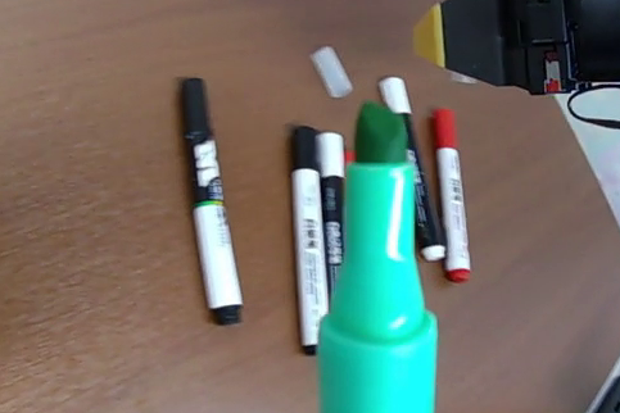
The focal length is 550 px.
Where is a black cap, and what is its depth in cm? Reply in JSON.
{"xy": [303, 136], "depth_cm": 34.3}
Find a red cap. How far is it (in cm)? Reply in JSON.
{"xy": [446, 136], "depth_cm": 43.5}
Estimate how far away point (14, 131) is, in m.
0.23
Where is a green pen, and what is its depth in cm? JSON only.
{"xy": [378, 334], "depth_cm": 6.0}
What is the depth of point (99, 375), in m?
0.22
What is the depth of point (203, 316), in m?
0.27
